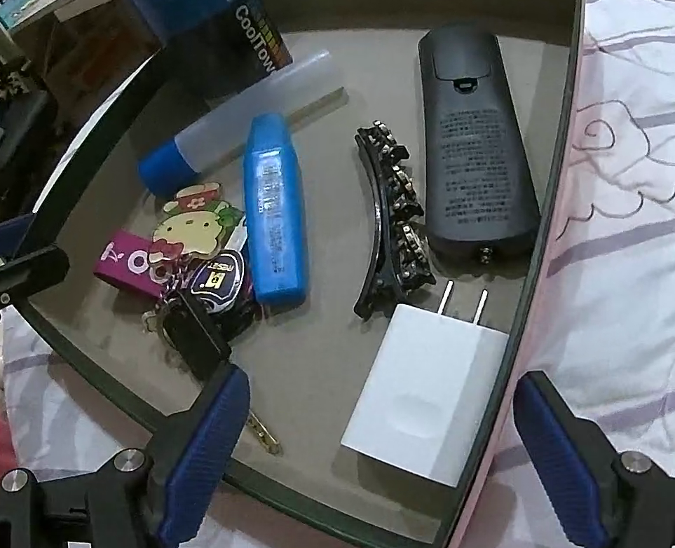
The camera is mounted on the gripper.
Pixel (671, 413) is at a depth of 4.1 inches.
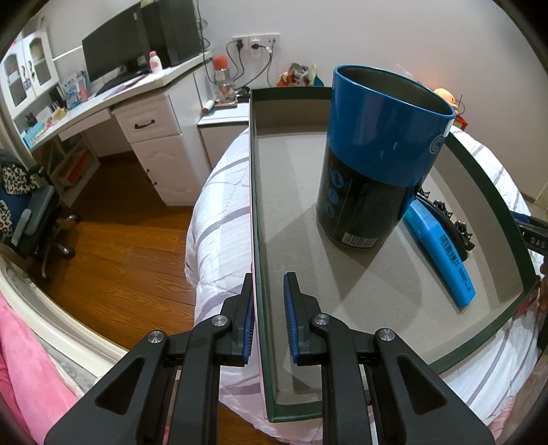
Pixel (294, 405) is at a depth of 3.4 inches.
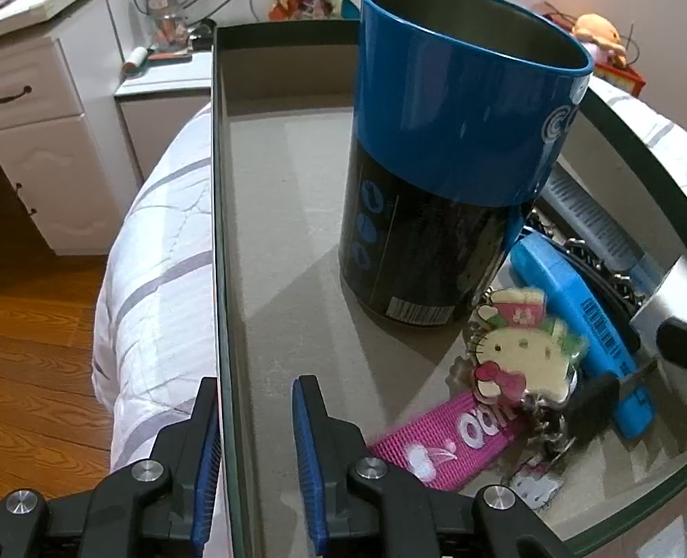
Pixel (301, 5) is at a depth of 34.2 inches.
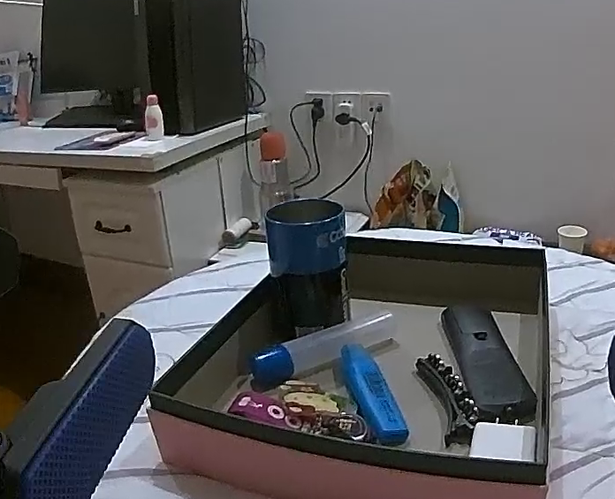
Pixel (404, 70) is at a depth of 51.0 inches.
